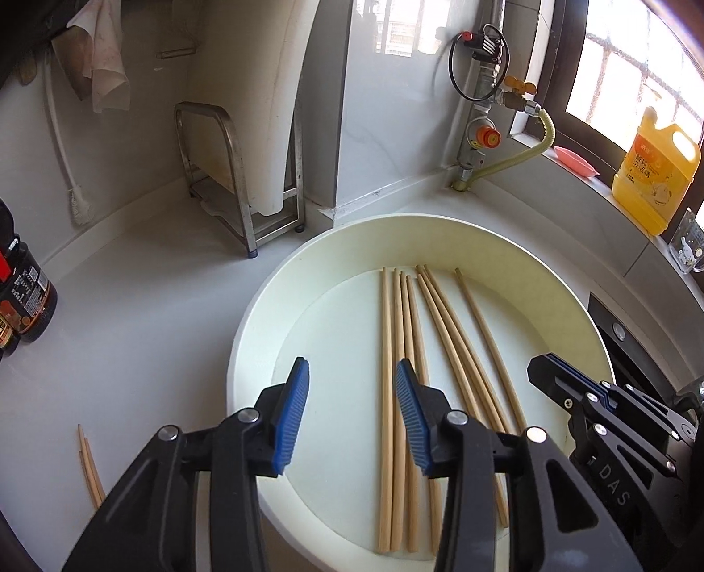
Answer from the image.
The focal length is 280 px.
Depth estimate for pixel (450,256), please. 26.6 cm.
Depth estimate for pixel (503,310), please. 25.0 cm.
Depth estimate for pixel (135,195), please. 31.4 cm.
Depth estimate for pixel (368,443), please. 16.3 cm.
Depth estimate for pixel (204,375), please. 20.5 cm.
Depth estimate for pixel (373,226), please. 23.3 cm.
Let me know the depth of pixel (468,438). 6.4 cm.
